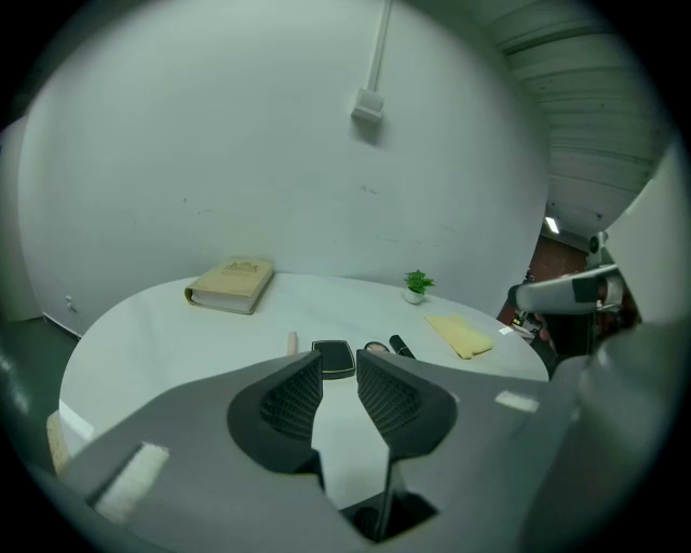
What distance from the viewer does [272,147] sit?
0.382 meters

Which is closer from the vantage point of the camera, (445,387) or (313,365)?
(445,387)

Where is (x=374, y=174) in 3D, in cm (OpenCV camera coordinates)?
(10.8, -32.9, 48.6)

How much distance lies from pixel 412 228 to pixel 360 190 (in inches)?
10.35

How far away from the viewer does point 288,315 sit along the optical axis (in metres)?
0.346

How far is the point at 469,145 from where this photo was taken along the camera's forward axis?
508 millimetres

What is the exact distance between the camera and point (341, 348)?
0.868 ft

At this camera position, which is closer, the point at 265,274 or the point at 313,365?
the point at 313,365

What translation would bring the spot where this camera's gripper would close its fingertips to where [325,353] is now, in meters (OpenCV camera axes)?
(-0.034, 0.077, 0.137)

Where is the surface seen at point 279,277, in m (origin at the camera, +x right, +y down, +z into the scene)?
(-0.203, 0.012, 0.508)

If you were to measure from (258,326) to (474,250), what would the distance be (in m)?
1.042

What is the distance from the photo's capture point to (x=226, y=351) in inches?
8.67

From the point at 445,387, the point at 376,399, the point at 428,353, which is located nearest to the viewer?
the point at 445,387

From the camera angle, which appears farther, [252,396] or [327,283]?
[327,283]

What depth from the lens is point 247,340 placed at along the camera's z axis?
0.255m

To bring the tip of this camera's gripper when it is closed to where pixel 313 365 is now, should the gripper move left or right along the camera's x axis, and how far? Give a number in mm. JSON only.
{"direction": "left", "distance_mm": 26}

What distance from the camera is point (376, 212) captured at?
54.0 cm

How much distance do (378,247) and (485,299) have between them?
107.7 cm

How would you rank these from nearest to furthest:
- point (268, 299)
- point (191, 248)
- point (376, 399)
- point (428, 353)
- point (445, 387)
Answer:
point (445, 387), point (376, 399), point (428, 353), point (268, 299), point (191, 248)

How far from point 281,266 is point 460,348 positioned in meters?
0.569

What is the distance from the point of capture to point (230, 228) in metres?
0.441

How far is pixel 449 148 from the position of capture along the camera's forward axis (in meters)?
0.498

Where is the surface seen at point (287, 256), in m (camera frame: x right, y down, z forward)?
(-0.179, -0.056, 0.523)

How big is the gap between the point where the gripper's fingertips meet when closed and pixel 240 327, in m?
0.270

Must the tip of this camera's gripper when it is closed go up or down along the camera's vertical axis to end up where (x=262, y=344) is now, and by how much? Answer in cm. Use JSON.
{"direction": "down", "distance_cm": 7.2}

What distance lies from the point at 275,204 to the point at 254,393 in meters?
0.503

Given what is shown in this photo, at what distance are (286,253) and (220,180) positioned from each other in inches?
12.12
